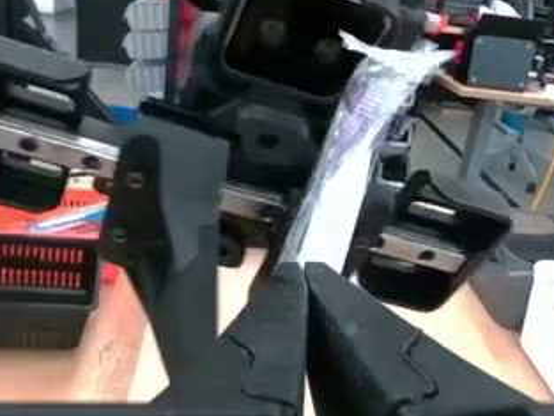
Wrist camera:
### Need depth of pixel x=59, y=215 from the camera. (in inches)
~23.5 in.

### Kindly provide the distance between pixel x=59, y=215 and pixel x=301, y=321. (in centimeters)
~57.0 cm.

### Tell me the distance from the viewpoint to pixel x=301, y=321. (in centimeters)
~7.9 cm.

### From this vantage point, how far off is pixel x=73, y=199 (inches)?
~24.6 in.

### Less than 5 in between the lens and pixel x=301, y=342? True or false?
True.

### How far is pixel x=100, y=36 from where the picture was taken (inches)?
~176.7 in.

